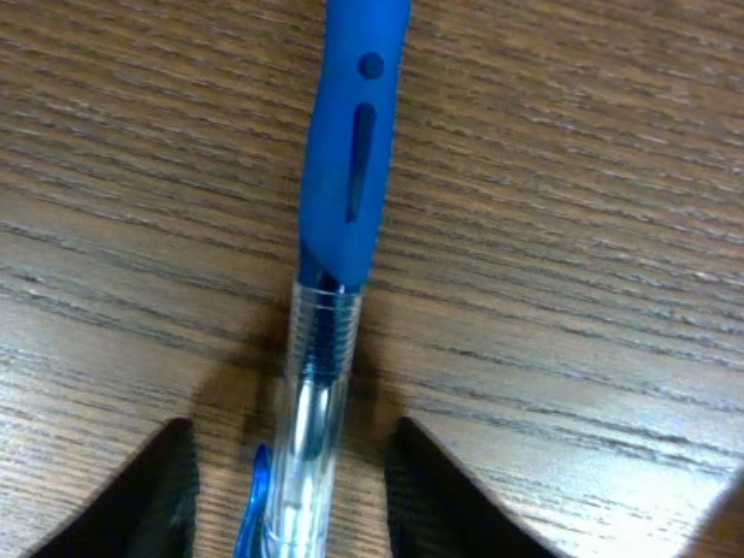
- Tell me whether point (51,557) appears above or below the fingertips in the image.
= below
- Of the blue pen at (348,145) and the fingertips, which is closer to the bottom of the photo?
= the fingertips
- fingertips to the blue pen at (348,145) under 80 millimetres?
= yes
